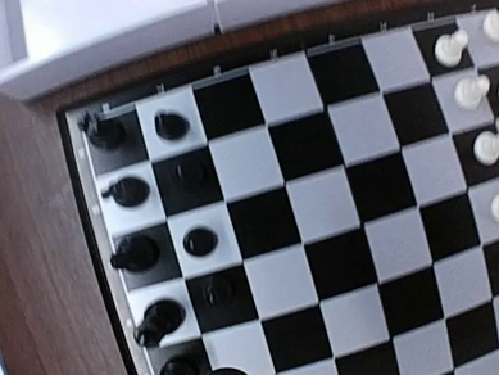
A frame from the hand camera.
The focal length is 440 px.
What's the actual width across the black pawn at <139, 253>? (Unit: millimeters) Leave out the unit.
22
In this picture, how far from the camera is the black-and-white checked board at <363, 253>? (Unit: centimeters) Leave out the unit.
21.4
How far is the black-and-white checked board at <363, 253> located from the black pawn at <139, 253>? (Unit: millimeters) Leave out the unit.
114
